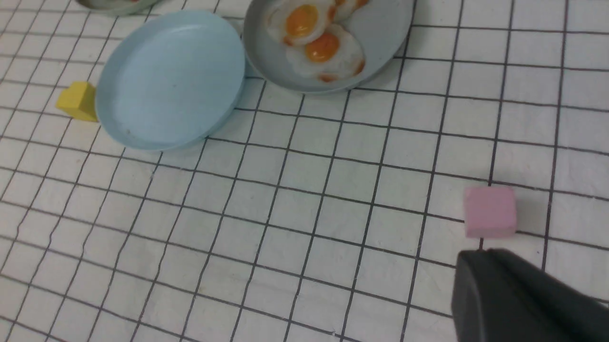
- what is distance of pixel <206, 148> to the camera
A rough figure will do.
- Depth: 47 centimetres.
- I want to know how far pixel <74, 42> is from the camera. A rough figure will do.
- Somewhere near 58 centimetres.
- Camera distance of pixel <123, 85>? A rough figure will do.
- It's 53 centimetres away.
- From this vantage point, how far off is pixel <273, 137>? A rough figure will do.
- Its depth is about 45 centimetres.
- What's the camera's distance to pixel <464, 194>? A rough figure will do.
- 36 centimetres from the camera.
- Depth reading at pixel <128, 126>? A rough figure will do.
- The depth is 50 centimetres.
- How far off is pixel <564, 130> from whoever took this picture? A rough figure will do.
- Maybe 38 centimetres.
